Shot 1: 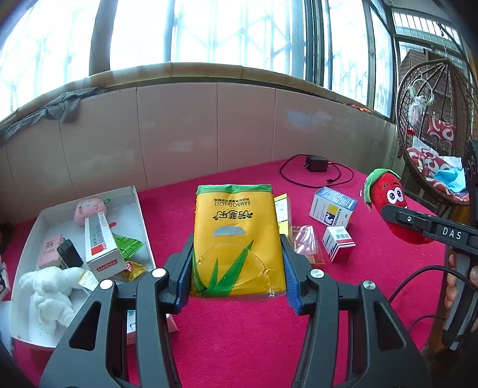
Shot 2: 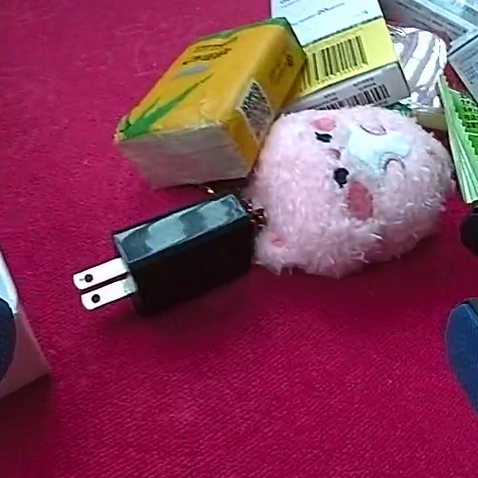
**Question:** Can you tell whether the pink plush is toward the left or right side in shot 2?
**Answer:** right

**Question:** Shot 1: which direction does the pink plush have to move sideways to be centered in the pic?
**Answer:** right

